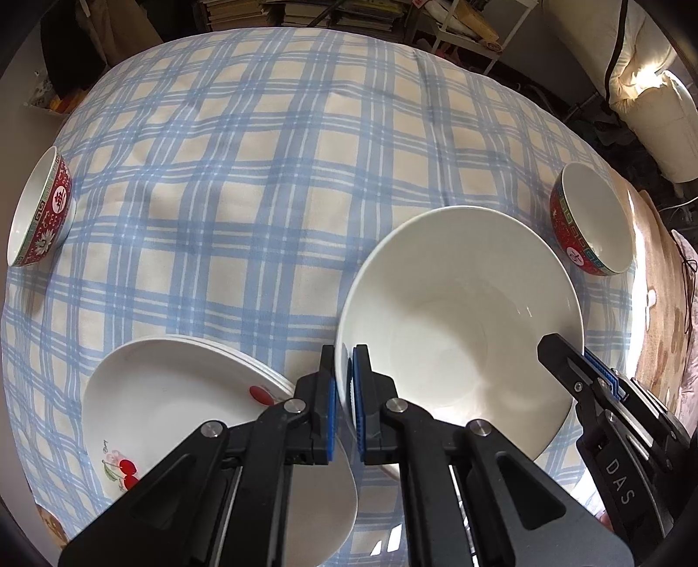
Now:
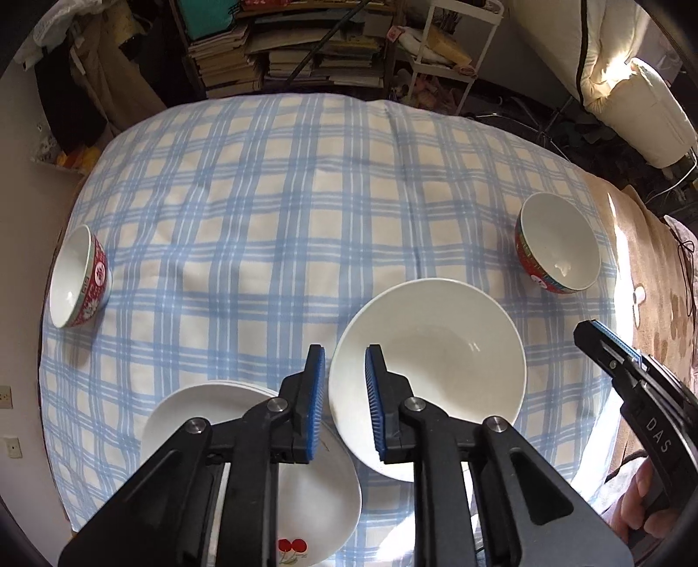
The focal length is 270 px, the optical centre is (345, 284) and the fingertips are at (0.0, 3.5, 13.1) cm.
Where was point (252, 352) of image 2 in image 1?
[225, 300]
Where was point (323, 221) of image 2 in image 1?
[334, 144]
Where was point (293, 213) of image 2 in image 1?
[298, 132]
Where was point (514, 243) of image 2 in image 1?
[548, 210]
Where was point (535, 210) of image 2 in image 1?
[572, 179]
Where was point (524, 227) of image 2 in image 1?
[565, 191]
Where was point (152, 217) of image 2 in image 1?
[130, 138]
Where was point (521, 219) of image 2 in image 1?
[562, 183]
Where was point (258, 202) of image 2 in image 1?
[255, 119]
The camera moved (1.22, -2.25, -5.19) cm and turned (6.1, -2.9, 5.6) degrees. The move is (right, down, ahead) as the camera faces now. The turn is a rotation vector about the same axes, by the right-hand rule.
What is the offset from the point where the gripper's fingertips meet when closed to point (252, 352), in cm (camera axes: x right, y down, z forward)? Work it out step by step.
In image 1: (225, 300)
Lens distortion: too large to triangulate
Depth by eye: about 20.1 cm
Right of the camera: about -7.4 cm
Down from the camera: about 5.4 cm
Offset = (right, down, depth) - fingertips = (-7.4, 5.4, 20.1) - (0.0, 3.5, 13.1) = (-7.4, 1.9, 7.0) cm
Between the fingers? no
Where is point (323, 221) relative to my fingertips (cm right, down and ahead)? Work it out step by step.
In image 1: (334, 144)
Lens distortion: too large to triangulate
Depth by eye: about 22.9 cm
Right of the camera = (x - centre x) * depth / focal length = (323 - 345) * 22.9 / 270 = -1.9 cm
Down from the camera = (y - centre y) * depth / focal length = (221 - 284) * 22.9 / 270 = -5.3 cm
Offset = (right, down, depth) - fingertips = (-1.9, -5.3, 22.9) - (0.0, 3.5, 13.1) = (-1.9, -8.8, 9.8) cm
Between the fingers? no
